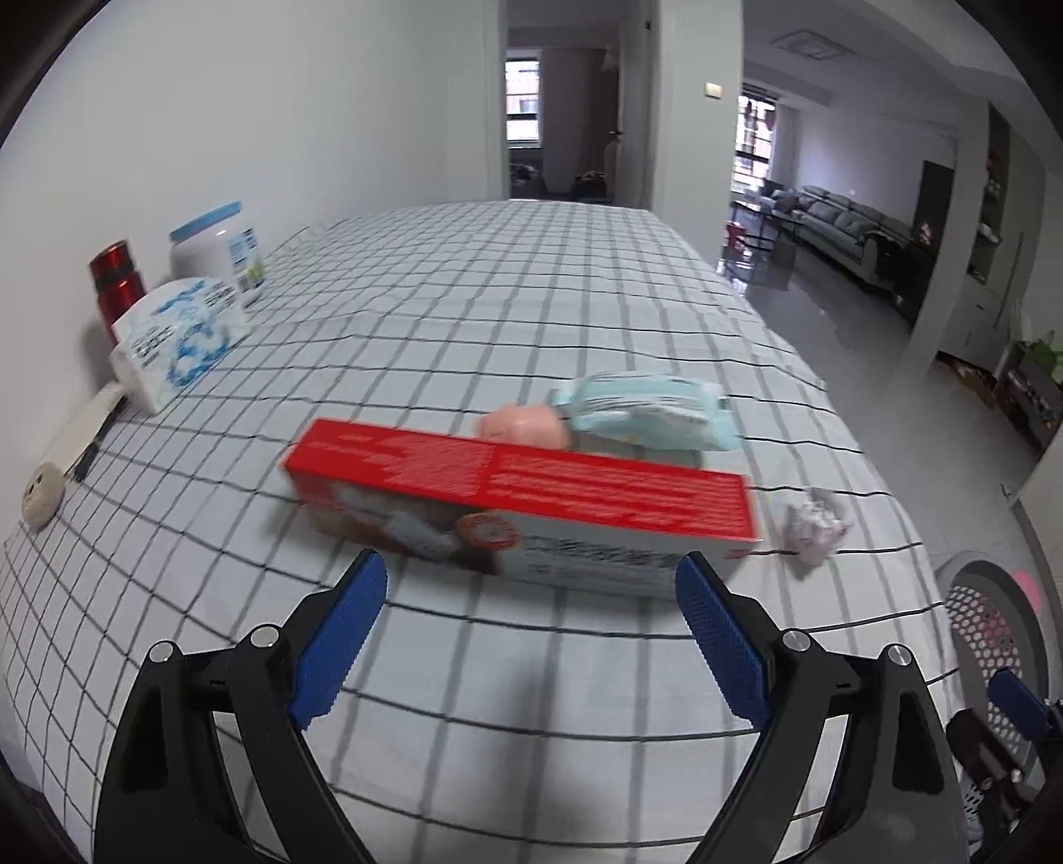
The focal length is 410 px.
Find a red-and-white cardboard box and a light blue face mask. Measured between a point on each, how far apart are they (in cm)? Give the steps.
Red-and-white cardboard box: pixel (559, 517), depth ≈ 14.8 cm
Light blue face mask: pixel (658, 412), depth ≈ 22.4 cm
Difference in the image plane ≈ 7.7 cm
Depth difference = 22.4 - 14.8 = 7.6 cm
Straight-line distance = √(difference in the image plane² + depth difference²) = √(7.7² + 7.6²) = 10.8 cm
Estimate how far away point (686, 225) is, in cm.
184.9
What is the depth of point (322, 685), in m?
0.07
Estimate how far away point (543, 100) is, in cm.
404.1
